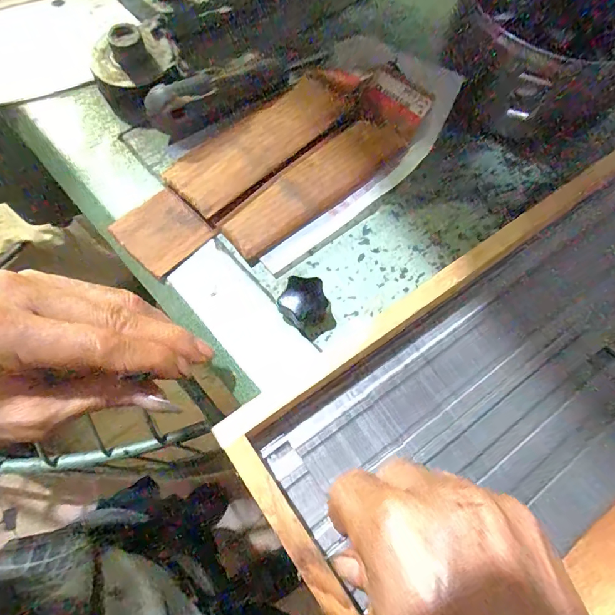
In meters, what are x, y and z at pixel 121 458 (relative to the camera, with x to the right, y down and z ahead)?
(-0.274, 0.222, 0.629)

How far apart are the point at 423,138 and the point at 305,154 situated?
0.084 m

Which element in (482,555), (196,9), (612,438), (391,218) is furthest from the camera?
(196,9)

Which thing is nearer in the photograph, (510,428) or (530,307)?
(510,428)

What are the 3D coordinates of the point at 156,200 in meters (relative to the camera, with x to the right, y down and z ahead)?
(-0.106, -0.075, 0.300)

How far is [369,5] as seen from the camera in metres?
0.391

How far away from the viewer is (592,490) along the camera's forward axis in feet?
0.762

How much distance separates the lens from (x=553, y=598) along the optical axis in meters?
0.128

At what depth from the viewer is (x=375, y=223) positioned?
11.89 inches

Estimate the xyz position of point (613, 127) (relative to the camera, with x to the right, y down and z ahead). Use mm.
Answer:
(216, -127, 302)

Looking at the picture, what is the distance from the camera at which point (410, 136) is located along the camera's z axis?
30.7 cm

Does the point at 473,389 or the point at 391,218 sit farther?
the point at 391,218

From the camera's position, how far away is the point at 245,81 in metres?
0.322

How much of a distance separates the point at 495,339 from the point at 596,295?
7.8 centimetres

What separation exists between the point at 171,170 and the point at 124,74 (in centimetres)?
9.1

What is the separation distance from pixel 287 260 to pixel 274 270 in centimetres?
1.1

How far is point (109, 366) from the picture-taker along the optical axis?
7.61 inches

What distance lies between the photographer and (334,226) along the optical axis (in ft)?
0.971

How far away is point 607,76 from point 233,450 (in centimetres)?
34.6

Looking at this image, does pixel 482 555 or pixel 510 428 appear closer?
pixel 482 555

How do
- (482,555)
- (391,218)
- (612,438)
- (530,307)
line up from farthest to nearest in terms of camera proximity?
(391,218) → (530,307) → (612,438) → (482,555)

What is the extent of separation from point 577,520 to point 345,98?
30.6cm

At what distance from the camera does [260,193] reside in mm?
298
